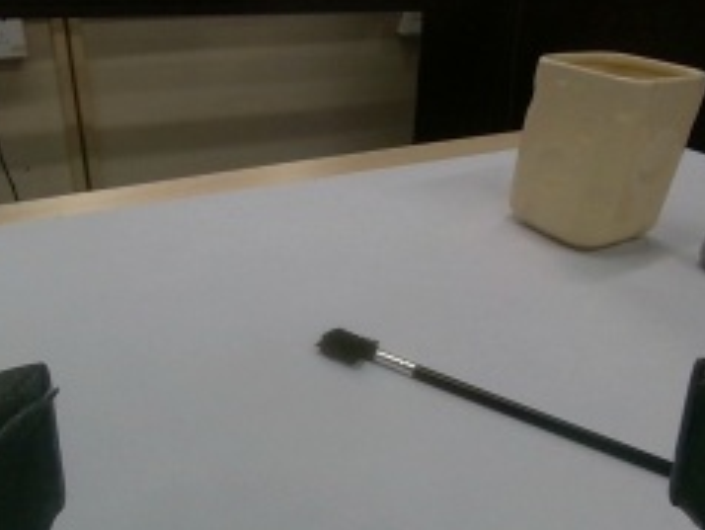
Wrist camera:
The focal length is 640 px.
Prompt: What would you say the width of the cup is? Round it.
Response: 10 cm

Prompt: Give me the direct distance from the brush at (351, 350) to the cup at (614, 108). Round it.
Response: 22 cm

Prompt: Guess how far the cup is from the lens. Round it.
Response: 37 cm

